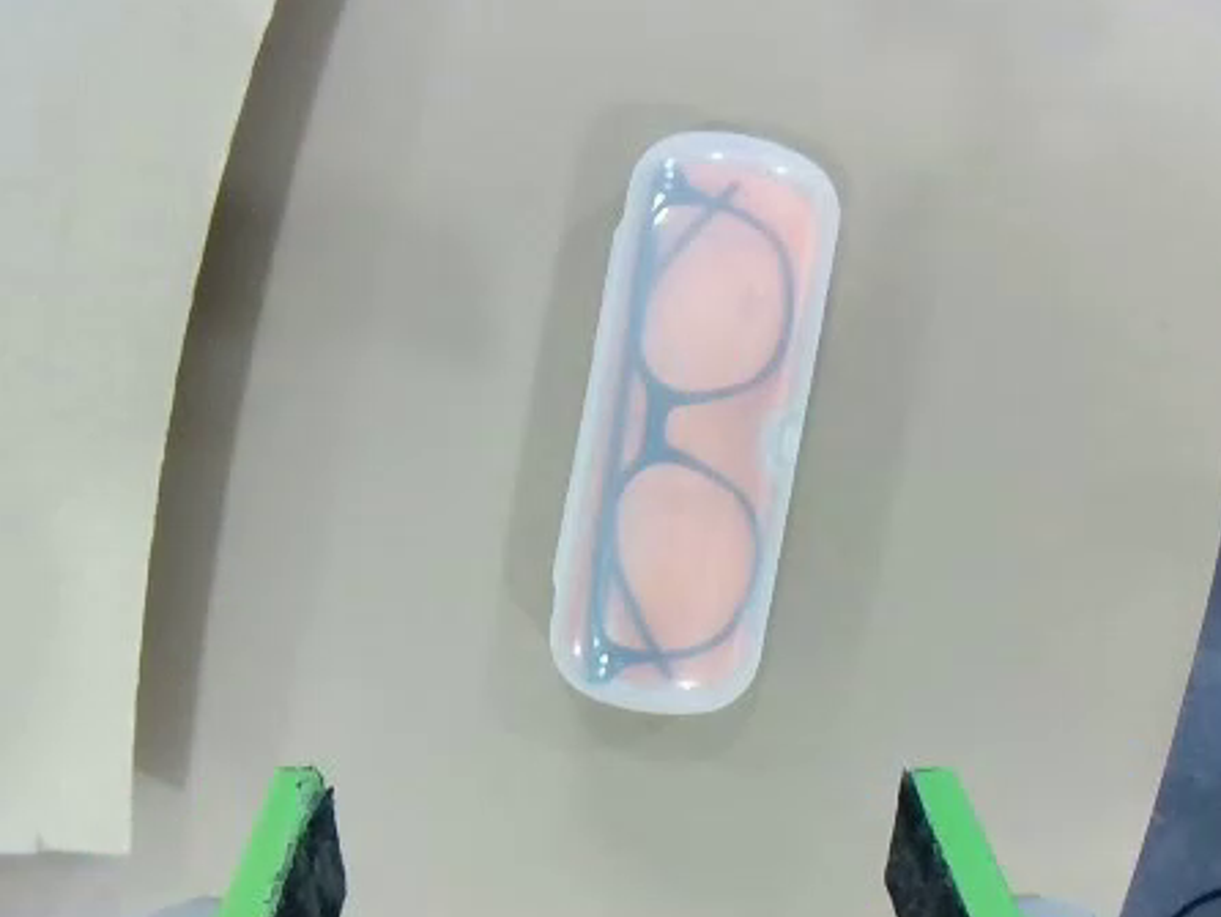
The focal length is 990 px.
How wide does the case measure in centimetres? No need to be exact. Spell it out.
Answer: six centimetres
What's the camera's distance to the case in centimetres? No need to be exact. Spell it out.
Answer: twenty-nine centimetres
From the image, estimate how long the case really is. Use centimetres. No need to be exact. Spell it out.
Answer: eighteen centimetres
